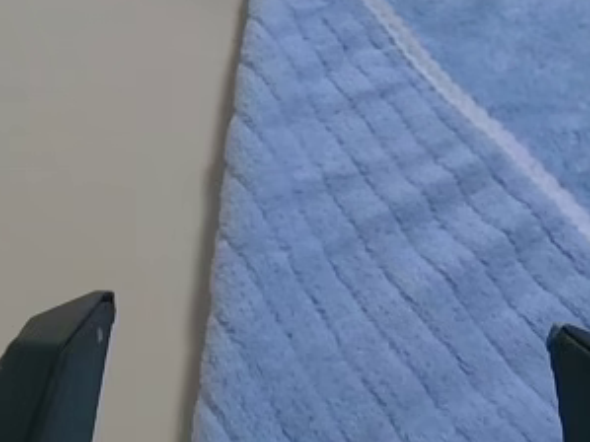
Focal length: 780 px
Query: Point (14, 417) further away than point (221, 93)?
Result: no
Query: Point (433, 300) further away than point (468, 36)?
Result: no
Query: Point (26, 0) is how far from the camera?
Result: around 33.9 cm
